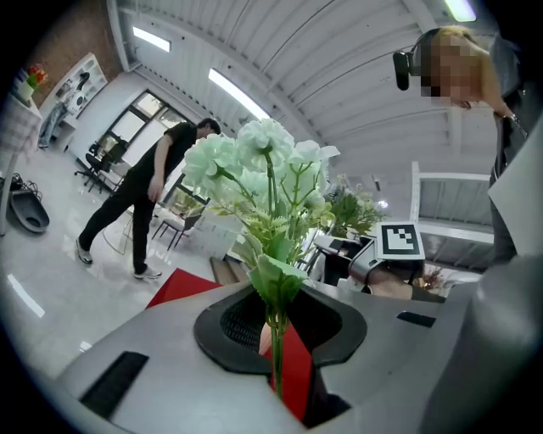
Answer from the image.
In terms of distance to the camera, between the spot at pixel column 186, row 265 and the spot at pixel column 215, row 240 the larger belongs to the spot at pixel column 215, row 240.
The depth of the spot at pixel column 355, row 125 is 1.42 m.
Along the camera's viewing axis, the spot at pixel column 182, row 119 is 2.32 m out.
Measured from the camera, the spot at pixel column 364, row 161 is 1.85 m away.
